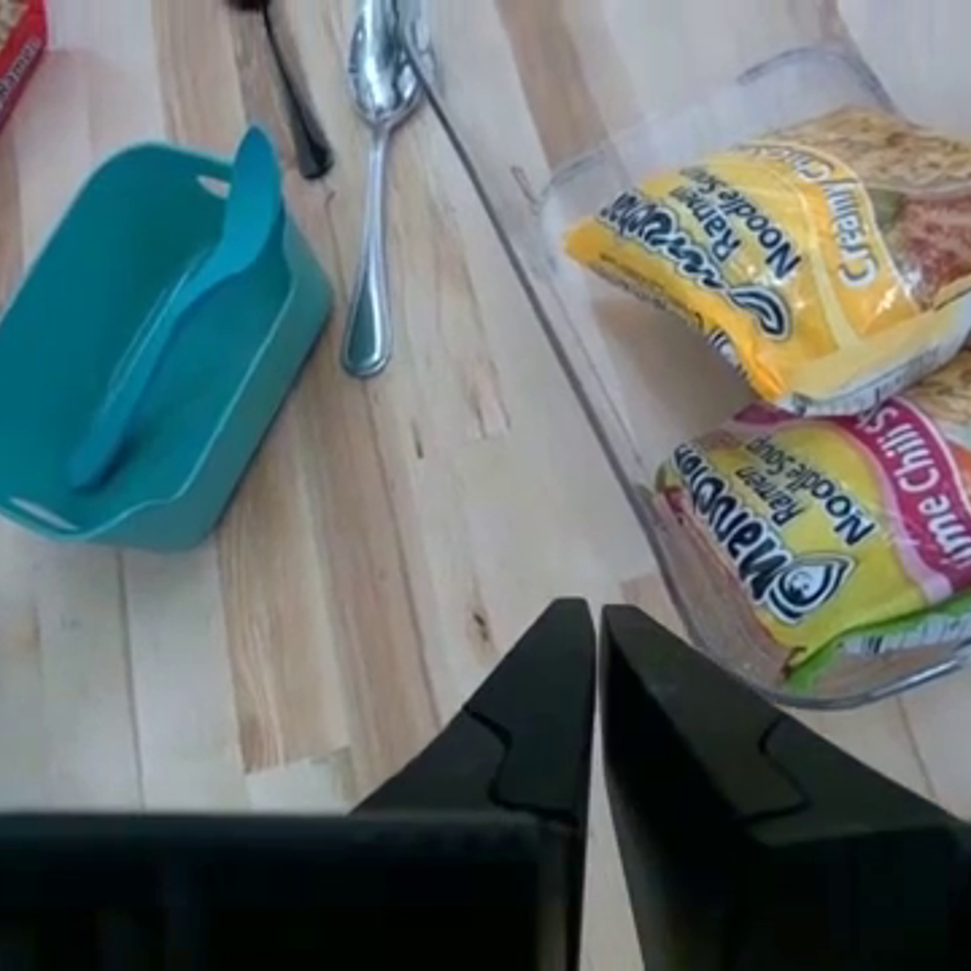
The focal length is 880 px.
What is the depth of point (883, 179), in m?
0.246
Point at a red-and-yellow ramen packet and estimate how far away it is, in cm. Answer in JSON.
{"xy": [902, 527], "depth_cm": 20.2}
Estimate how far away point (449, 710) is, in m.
0.311
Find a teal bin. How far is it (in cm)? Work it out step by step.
Position in the image: (141, 227)
Endpoints: (28, 281), (274, 415)
Size in pixels = sqrt((274 - 28)^2 + (415 - 281)^2) = 280 px
Actual size: about 11.4 cm
Distance from the camera = focal length * actual size / size in pixels = 880 * 11.4 / 280 = 35.8 cm
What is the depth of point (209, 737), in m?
0.333
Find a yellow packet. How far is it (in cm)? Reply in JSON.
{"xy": [859, 233], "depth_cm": 23.6}
